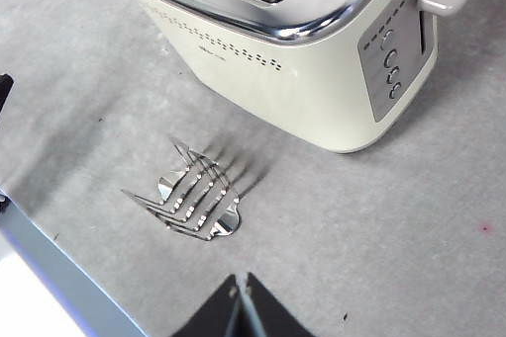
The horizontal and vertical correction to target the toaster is 53 mm to the right and 56 mm up.
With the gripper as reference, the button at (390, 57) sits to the right.
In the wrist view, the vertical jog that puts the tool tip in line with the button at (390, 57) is 50 mm up.
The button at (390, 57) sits 324 mm from the camera.
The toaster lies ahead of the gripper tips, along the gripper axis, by 194 mm.
